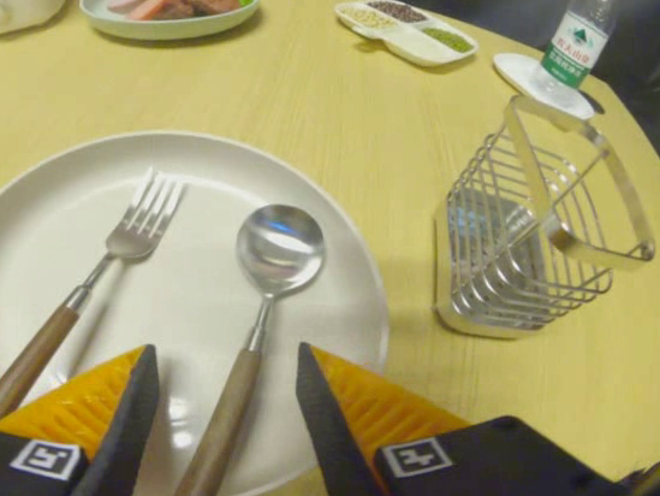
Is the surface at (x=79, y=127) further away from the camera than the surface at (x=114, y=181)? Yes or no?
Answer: Yes
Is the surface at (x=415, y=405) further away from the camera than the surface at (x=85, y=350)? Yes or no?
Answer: No
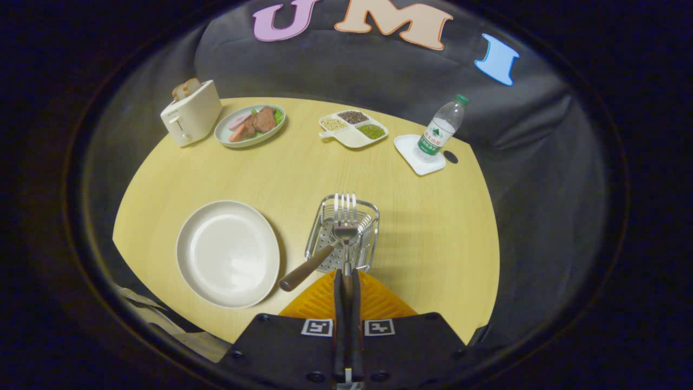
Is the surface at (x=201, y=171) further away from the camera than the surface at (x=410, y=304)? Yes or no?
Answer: Yes
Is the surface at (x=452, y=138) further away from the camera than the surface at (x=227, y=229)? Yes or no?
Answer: Yes
